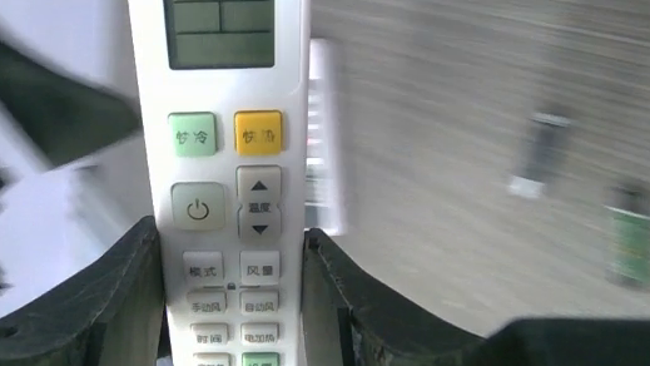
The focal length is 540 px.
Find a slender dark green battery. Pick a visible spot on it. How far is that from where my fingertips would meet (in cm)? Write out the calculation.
Where the fingertips would meet: at (234, 228), depth ≈ 14.9 cm
Slender dark green battery: at (631, 203), depth ≈ 22.9 cm
Forward = object depth − fingertip depth = 22.9 − 14.9 = 8.0 cm
Right of the fingertips ≈ 16.7 cm
Down from the fingertips ≈ -0.1 cm
Straight-line distance = √(forward² + right² + down²) = √(8.0² + 16.7² + (-0.1)²) = 18.5 cm
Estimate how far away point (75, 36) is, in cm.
69.4
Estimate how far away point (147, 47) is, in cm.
10.4
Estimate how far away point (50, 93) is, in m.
0.226
